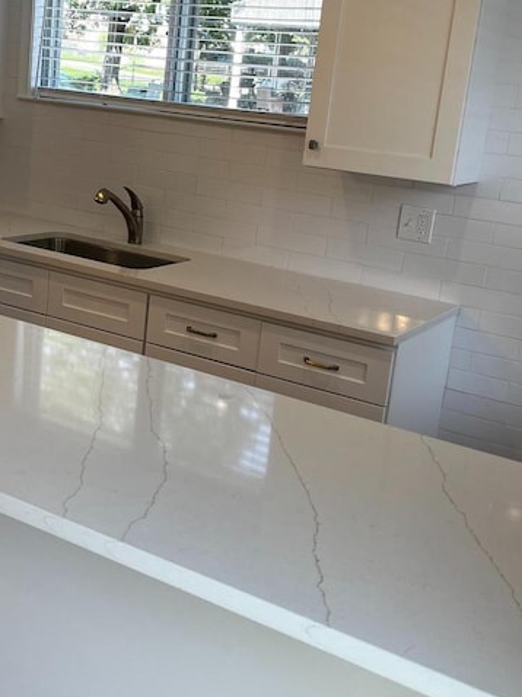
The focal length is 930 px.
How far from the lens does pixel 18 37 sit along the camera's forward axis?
3.98 m

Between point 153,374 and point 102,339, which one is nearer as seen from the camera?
point 153,374

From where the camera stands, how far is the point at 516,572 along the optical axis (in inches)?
50.9

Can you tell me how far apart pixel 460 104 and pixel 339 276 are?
0.84 m

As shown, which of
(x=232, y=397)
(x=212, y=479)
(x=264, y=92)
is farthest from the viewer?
(x=264, y=92)

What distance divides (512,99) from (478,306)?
69 centimetres

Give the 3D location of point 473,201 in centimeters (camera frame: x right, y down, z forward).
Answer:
(71, -50, 317)

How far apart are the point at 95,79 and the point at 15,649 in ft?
9.37

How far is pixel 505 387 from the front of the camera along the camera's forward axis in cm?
323

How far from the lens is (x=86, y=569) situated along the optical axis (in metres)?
1.48

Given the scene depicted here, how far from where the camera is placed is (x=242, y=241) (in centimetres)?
362

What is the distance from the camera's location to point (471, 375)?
129 inches

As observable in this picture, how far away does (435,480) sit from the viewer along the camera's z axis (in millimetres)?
1575

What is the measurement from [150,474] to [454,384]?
6.79 ft

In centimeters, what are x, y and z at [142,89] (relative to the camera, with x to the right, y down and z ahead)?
(-49, -108, 377)

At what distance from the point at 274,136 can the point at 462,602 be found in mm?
2551

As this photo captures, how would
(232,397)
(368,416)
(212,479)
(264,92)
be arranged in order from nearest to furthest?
1. (212,479)
2. (232,397)
3. (368,416)
4. (264,92)

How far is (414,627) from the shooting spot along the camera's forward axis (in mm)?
1110

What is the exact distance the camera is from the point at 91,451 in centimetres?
148

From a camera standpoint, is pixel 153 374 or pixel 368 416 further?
pixel 368 416

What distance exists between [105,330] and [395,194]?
1.13 m

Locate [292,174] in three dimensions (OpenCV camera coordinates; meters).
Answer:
(0.12, -0.66, 3.47)

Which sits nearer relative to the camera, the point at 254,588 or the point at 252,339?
the point at 254,588
